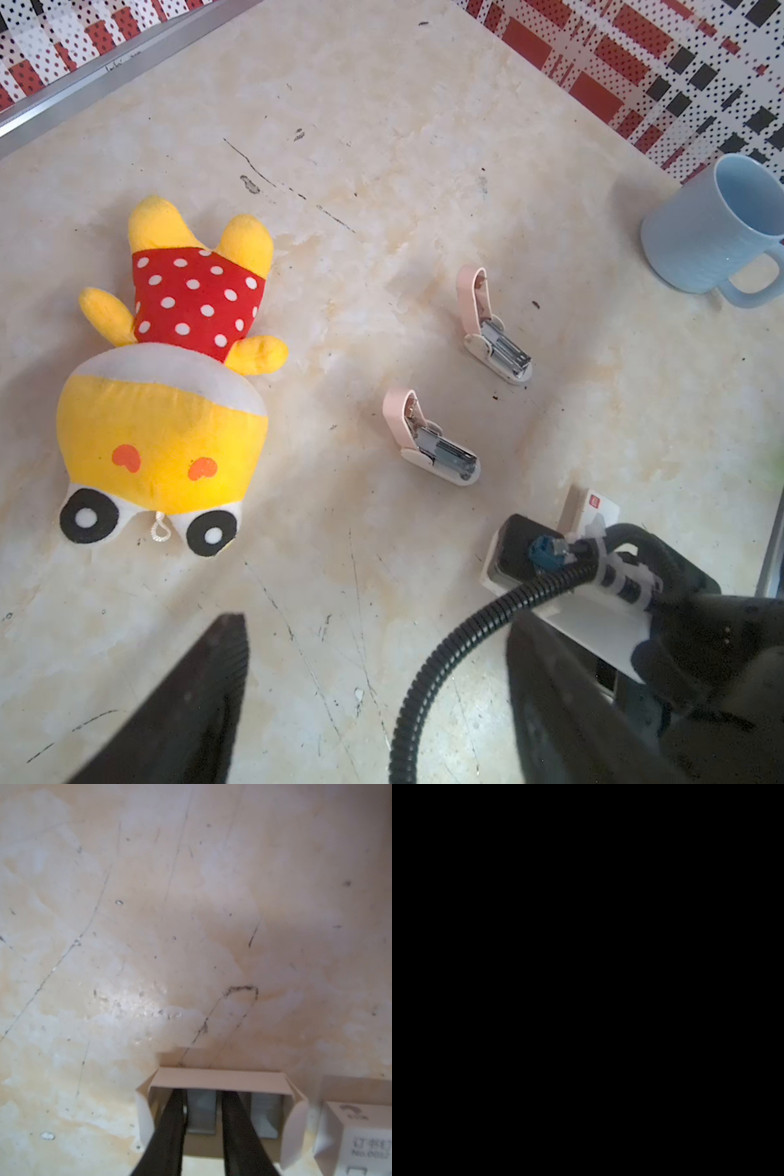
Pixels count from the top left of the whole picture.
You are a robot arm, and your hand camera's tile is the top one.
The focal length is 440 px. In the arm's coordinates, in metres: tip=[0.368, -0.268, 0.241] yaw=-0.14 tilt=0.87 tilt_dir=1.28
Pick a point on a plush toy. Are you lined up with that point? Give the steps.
Plush toy: at (162, 420)
Going straight down, the gripper lands at: (310, 602)
Error right in the picture ≈ -0.089 m
Error up in the picture ≈ 0.089 m
Picture right, in the arm's axes = (cos(yaw), sin(yaw)) = (cos(-0.14), sin(-0.14)) = (0.990, -0.140)
Picture up, in the arm's axes = (-sin(yaw), cos(yaw)) = (0.140, 0.990)
Move = error right × picture right + error up × picture up = -0.089 × (0.990, -0.140) + 0.089 × (0.140, 0.990) = (-0.076, 0.101) m
Target = tip + move = (0.368, -0.268) + (-0.076, 0.101) = (0.292, -0.167) m
Length of the move = √((-0.076)² + 0.101²) = 0.126 m
Lined up (within 0.02 m)? 0.126 ≥ 0.02, so no
